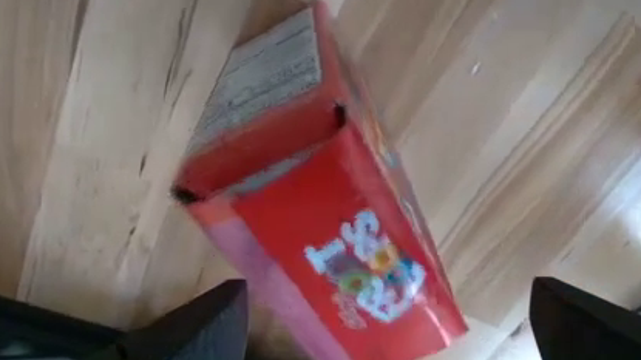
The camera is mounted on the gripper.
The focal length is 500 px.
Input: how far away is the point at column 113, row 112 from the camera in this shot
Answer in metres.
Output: The camera is 0.223 metres from the point at column 113, row 112.
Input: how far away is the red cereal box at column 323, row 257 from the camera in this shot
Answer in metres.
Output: The camera is 0.105 metres from the red cereal box at column 323, row 257.
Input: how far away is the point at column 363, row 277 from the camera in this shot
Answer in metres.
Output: The camera is 0.107 metres from the point at column 363, row 277.
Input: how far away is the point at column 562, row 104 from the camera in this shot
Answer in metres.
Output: The camera is 0.226 metres from the point at column 562, row 104.
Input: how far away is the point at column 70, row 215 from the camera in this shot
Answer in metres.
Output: The camera is 0.248 metres from the point at column 70, row 215.
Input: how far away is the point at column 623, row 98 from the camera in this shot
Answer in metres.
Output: The camera is 0.225 metres from the point at column 623, row 98.
